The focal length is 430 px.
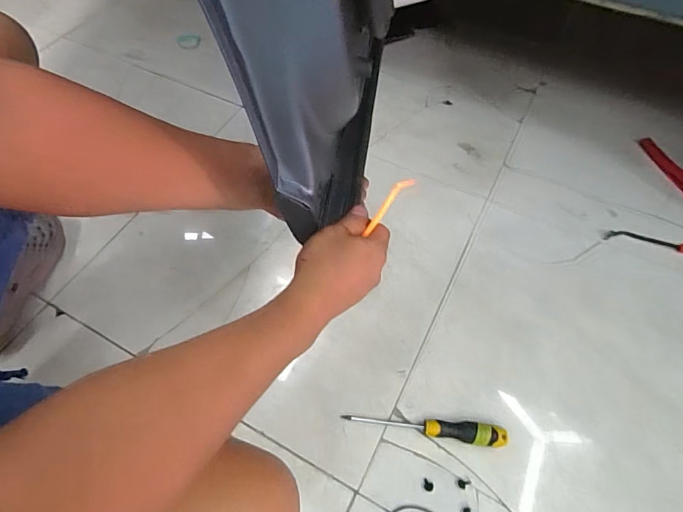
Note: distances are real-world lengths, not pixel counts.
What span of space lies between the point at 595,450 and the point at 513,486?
0.137 m

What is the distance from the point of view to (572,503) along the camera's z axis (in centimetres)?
61.0

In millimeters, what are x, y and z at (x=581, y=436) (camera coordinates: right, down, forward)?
(348, 263, 656)

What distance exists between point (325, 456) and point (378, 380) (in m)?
0.138

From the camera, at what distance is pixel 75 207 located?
0.303 m

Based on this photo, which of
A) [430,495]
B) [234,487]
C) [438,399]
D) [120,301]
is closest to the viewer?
[234,487]

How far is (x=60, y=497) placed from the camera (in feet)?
0.655

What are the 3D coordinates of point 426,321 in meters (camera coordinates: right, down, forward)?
(0.143, 0.112, 0.748)

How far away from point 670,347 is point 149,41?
1362 mm

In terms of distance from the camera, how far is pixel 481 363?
0.711 meters

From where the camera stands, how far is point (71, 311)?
0.728 metres

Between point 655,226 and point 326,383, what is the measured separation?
2.348 feet

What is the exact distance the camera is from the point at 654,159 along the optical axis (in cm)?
98.7

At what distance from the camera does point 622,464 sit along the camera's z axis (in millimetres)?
644

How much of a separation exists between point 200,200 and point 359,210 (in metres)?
0.148

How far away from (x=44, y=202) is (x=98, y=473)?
18.4cm

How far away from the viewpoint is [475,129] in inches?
39.77

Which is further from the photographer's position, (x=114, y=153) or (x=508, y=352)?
(x=508, y=352)

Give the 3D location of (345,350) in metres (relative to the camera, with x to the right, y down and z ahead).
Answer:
(0.005, 0.155, 0.713)

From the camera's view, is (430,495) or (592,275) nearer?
(430,495)

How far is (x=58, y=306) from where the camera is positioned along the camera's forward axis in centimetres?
72.9

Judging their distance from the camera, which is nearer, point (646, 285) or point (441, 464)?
point (441, 464)

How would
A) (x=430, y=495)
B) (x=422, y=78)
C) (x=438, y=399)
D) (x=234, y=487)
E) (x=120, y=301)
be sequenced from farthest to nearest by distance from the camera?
1. (x=422, y=78)
2. (x=120, y=301)
3. (x=438, y=399)
4. (x=430, y=495)
5. (x=234, y=487)
